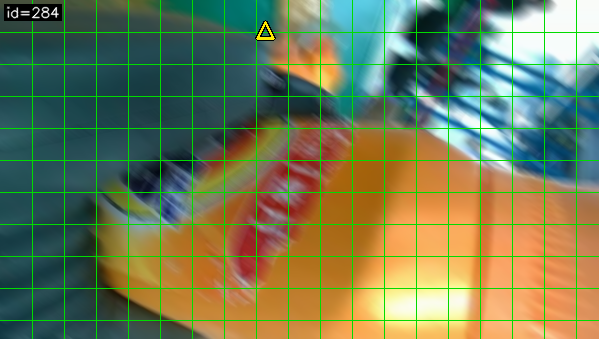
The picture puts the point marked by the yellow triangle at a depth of 41.4 centimetres.
